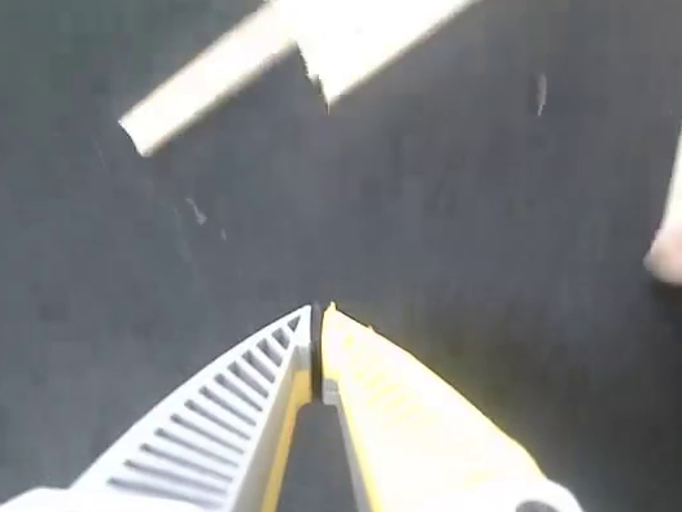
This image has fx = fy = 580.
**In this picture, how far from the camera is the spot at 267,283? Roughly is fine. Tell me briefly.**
Roughly 8in.

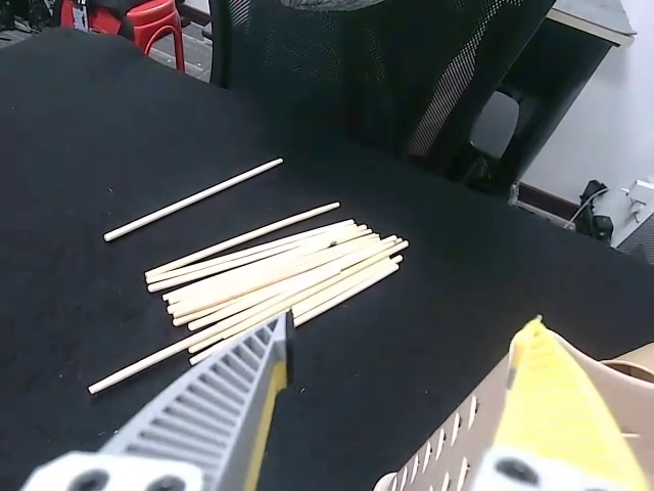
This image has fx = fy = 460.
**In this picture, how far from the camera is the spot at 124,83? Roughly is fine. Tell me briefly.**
Roughly 22in.

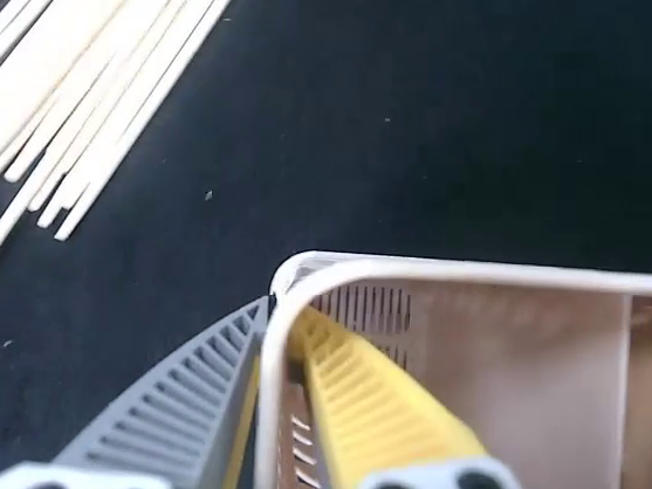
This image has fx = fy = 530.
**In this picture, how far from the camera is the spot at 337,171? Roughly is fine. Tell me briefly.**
Roughly 11in.

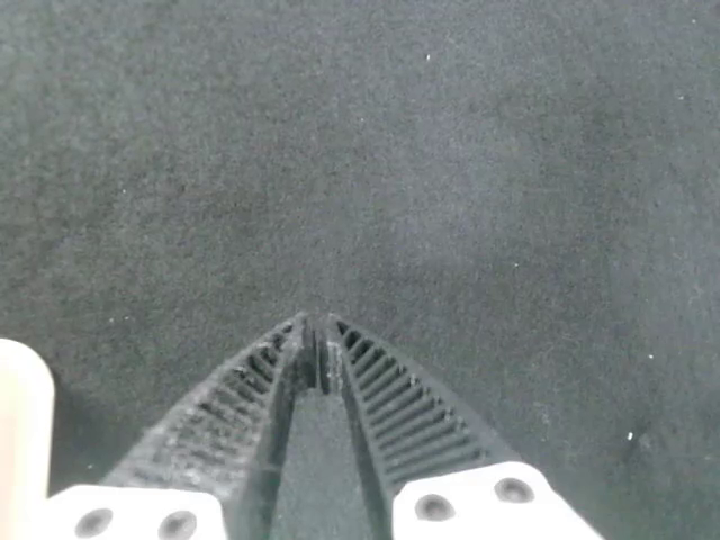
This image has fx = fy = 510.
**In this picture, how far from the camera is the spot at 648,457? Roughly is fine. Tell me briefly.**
Roughly 8in.

